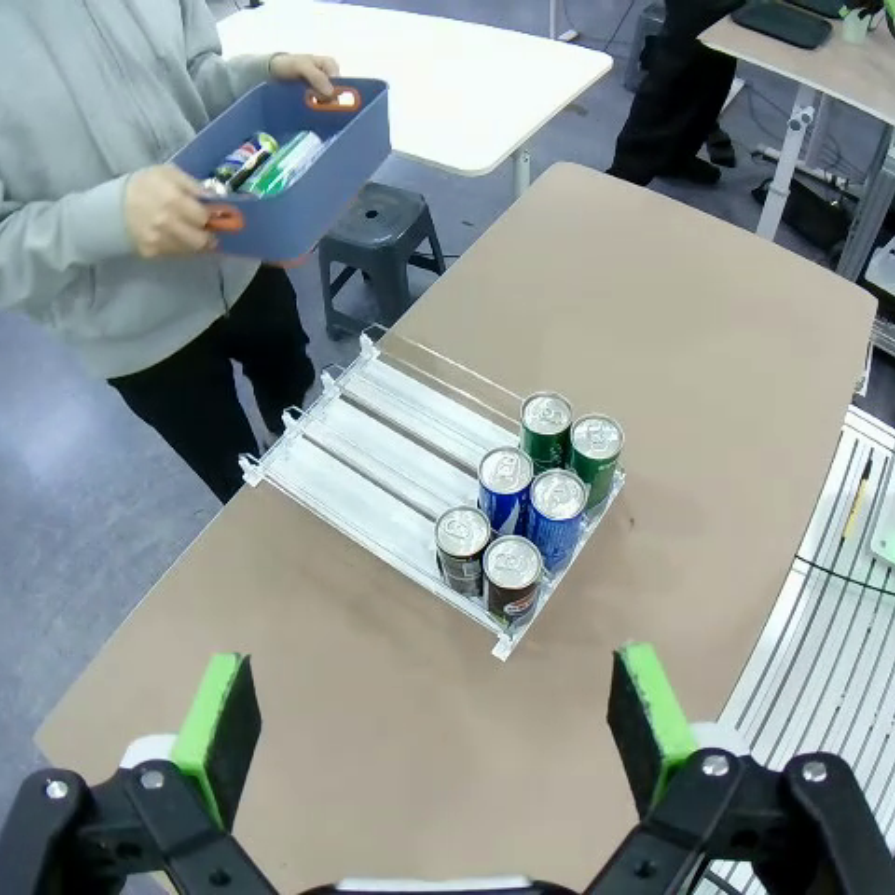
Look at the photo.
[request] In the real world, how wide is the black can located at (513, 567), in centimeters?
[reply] 4.8 centimeters
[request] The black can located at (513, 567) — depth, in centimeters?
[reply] 58.3 centimeters
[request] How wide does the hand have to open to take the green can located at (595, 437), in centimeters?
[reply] 4.5 centimeters
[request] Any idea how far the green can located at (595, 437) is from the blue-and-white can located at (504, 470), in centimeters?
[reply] 9.6 centimeters
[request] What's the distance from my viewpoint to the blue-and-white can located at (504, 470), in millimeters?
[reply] 615 millimeters
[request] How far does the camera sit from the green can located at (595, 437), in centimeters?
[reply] 62.7 centimeters
